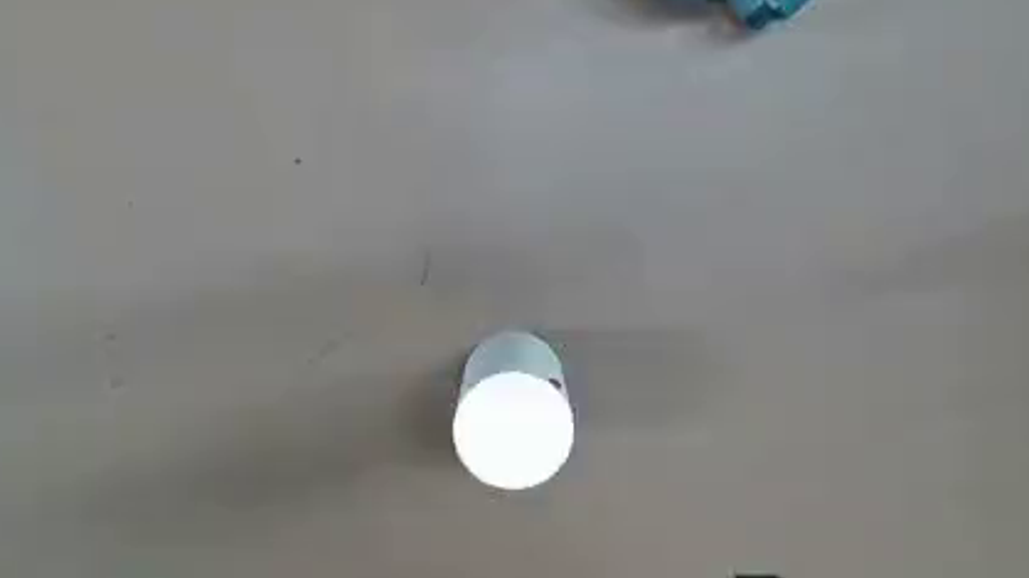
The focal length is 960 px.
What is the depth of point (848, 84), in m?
0.551
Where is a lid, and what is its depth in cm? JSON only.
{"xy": [510, 411], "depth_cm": 43.9}
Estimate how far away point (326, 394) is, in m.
0.568
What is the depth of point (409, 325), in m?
0.565
